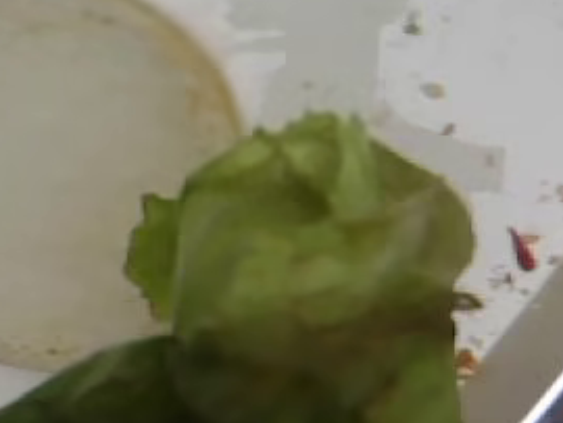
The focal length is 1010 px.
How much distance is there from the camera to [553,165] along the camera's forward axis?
0.244m

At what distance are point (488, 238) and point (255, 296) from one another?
156 mm

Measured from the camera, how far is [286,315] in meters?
0.101

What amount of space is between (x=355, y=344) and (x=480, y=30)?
151 mm

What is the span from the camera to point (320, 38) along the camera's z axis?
0.241 m

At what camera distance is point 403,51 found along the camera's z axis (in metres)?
0.240

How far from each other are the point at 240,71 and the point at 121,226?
0.151 ft

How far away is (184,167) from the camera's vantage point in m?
0.234

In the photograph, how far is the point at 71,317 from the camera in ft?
0.814

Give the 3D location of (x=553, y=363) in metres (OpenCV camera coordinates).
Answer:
(0.063, 0.035, 0.235)

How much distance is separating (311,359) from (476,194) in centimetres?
15.1

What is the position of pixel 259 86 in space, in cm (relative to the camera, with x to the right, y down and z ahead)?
(-0.5, -3.0, 24.3)

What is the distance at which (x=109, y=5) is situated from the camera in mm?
229

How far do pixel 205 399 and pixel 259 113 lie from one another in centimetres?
14.9

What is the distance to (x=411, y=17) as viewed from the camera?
0.784 feet

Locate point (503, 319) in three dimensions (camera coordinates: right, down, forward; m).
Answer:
(0.055, 0.027, 0.251)

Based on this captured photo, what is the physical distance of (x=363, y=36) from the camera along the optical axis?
0.240 m
